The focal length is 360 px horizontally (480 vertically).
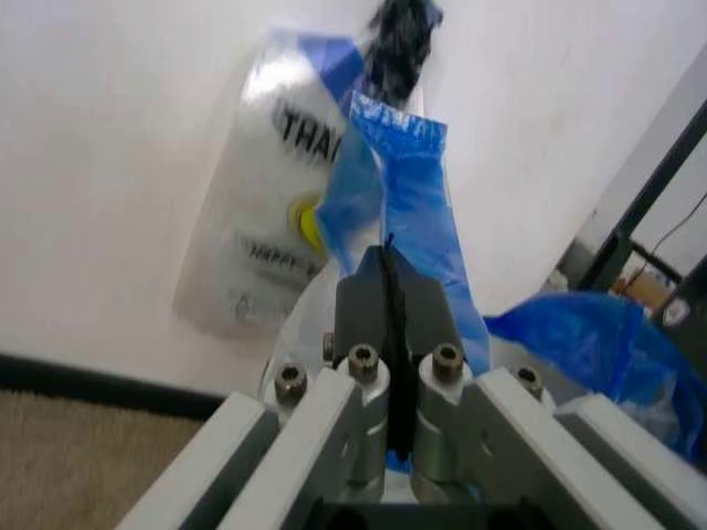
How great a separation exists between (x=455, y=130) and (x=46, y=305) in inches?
25.88

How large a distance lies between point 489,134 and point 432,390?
0.580m

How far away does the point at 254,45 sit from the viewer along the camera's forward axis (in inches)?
17.90

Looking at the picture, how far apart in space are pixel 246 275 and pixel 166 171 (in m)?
0.160

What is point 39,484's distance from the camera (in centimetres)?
51.8

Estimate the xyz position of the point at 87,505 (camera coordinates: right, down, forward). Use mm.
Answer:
(-389, 265, 529)

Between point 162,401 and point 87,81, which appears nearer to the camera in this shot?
point 87,81

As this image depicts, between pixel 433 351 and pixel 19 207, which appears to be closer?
pixel 433 351

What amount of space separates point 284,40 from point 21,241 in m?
0.411

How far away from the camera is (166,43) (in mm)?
428

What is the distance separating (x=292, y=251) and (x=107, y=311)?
0.988 ft

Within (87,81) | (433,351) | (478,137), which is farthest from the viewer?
(478,137)

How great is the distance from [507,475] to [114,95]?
0.522m

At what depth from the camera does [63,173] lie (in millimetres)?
461

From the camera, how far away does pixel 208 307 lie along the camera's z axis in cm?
57.7

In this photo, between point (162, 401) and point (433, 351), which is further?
point (162, 401)

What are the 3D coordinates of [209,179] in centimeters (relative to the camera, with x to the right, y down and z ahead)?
(-20.3, -9.3, 51.6)

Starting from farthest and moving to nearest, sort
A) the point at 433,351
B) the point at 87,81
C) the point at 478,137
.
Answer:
the point at 478,137 > the point at 87,81 > the point at 433,351

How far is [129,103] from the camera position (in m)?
0.446

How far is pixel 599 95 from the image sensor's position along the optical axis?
0.615 metres

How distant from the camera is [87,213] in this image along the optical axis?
491 millimetres

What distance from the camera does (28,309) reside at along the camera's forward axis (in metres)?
0.534

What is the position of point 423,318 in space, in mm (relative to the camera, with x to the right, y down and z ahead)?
(21, 11, 105)
